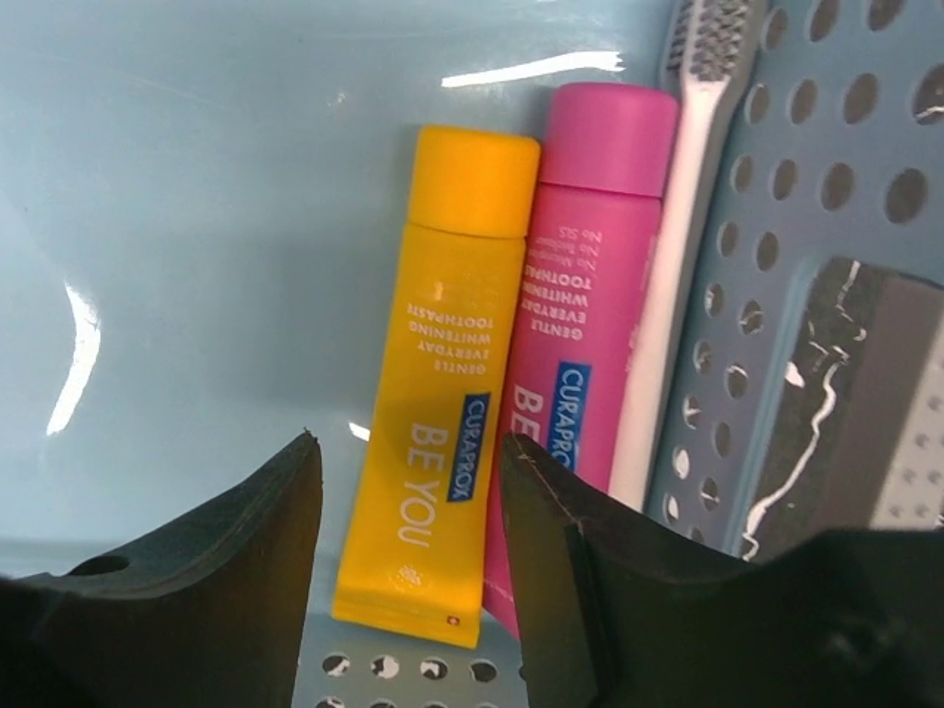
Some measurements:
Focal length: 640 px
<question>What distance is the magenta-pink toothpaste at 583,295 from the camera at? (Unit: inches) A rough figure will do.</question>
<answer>It's about 6 in away.</answer>
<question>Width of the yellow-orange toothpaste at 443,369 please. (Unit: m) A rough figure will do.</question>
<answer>Something like 0.03 m.</answer>
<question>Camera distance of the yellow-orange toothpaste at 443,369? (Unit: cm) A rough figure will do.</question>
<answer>Close to 15 cm.</answer>
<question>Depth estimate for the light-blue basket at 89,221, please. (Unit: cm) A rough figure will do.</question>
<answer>17 cm.</answer>
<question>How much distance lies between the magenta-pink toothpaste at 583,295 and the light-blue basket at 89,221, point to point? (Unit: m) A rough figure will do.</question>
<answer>About 0.13 m.</answer>
